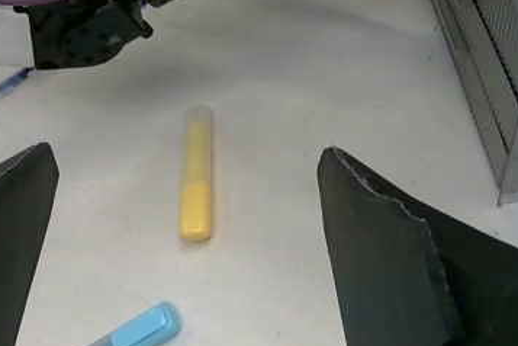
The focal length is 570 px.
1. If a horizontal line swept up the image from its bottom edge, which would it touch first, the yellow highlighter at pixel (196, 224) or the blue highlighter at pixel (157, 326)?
the blue highlighter
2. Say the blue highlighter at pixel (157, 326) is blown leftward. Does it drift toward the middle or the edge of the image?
the edge
